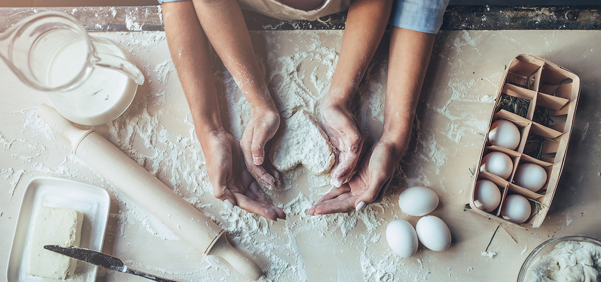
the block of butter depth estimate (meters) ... 0.55
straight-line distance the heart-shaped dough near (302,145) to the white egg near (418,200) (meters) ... 0.19
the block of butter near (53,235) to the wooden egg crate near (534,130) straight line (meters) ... 0.72
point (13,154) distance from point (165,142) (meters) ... 0.25
